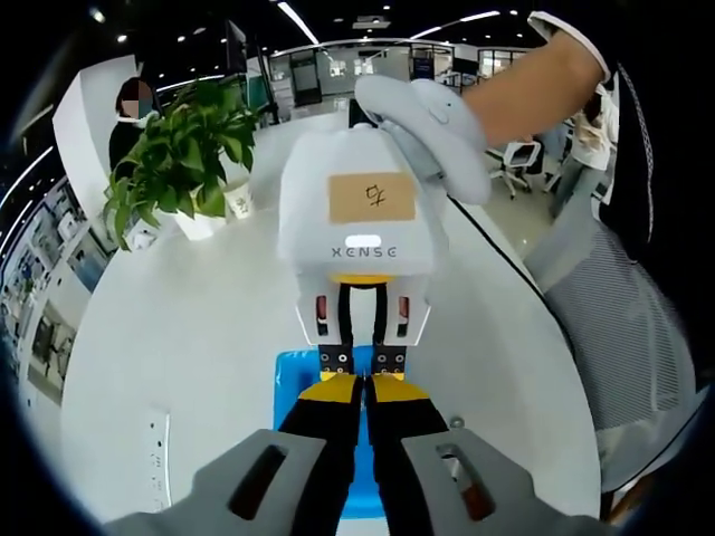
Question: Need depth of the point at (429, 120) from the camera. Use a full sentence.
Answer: The distance between the lens and the point at (429, 120) is 62 mm.

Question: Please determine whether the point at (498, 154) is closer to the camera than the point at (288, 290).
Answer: Nope.

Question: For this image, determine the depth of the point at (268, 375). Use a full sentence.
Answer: The camera sees the point at (268, 375) at a depth of 252 mm.

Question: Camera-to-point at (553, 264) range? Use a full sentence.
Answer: Seen from the camera, the point at (553, 264) lies at a depth of 295 mm.

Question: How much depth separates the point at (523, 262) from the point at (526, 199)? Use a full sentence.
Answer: The depth of the point at (526, 199) exceeds that of the point at (523, 262) by 1425 mm.

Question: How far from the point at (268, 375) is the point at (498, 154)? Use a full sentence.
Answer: The distance separating the point at (498, 154) and the point at (268, 375) is roughly 2116 mm.

